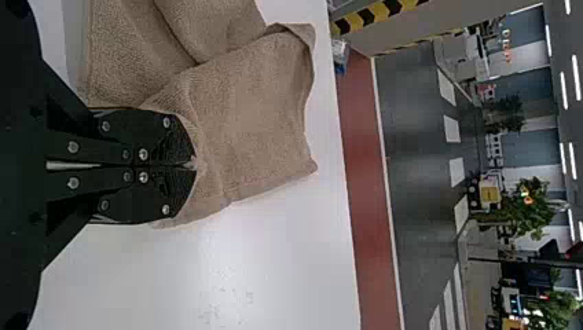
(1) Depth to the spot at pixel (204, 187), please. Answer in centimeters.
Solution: ~29 cm
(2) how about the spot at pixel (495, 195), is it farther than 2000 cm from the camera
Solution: no
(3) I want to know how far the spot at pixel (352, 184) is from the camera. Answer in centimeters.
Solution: ~238 cm
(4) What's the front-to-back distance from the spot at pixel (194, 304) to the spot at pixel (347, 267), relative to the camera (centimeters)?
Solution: ~23 cm
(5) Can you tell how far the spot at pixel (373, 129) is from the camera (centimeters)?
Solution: ~286 cm
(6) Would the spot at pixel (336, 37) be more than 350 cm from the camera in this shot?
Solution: no
